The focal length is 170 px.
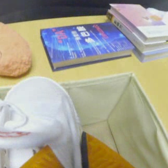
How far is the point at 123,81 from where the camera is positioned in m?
0.244

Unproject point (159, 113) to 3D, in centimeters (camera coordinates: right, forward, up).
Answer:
(19.0, 39.7, -8.8)

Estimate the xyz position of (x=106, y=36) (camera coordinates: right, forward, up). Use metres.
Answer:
(0.070, 0.508, 0.167)

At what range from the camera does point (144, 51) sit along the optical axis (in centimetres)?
49.4

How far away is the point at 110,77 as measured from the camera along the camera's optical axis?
23.4 centimetres

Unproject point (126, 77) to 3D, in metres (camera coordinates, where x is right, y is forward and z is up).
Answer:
(0.060, 0.238, 0.010)

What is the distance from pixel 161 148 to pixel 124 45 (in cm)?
38.4

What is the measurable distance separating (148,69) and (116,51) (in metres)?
0.126

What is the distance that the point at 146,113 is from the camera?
0.702 ft

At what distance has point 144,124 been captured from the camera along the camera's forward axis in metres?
0.218

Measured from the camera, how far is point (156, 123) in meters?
0.194

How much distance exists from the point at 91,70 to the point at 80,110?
193mm

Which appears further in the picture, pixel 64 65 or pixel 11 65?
pixel 64 65

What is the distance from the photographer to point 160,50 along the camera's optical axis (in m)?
0.515

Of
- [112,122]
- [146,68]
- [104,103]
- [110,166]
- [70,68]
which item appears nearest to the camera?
[110,166]

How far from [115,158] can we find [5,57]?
0.331m

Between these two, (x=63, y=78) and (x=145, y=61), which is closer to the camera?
(x=63, y=78)

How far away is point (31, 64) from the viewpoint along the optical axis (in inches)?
16.96

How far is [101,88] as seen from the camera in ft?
0.797

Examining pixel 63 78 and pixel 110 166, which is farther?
pixel 63 78

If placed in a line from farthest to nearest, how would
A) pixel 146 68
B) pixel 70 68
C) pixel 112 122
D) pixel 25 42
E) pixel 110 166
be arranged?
1. pixel 146 68
2. pixel 70 68
3. pixel 25 42
4. pixel 112 122
5. pixel 110 166

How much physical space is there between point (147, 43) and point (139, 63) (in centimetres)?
7.6

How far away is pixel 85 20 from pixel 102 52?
0.249 meters
